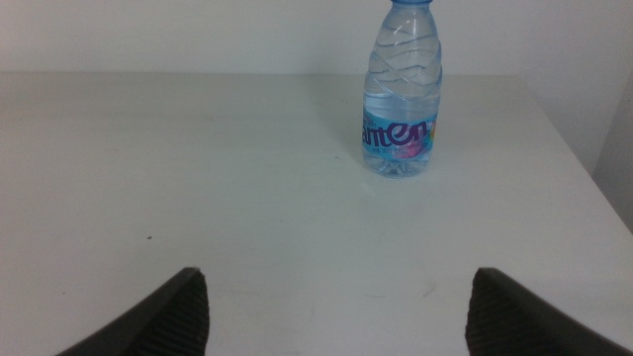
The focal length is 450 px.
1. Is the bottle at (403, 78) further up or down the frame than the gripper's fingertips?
Up.
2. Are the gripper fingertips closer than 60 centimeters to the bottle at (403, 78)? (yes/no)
Yes.
